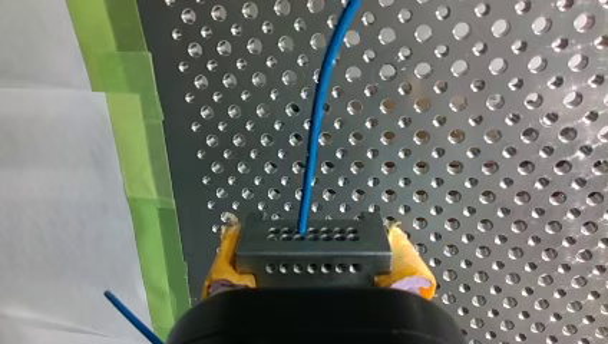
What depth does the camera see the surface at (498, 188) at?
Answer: approx. 10.6 in
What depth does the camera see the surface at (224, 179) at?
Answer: approx. 12.2 in
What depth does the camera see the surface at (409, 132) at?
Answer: approx. 10.5 in
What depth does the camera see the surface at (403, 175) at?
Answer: approx. 11.0 in
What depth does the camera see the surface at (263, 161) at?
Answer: approx. 11.7 in
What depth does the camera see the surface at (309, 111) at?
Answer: approx. 10.8 in
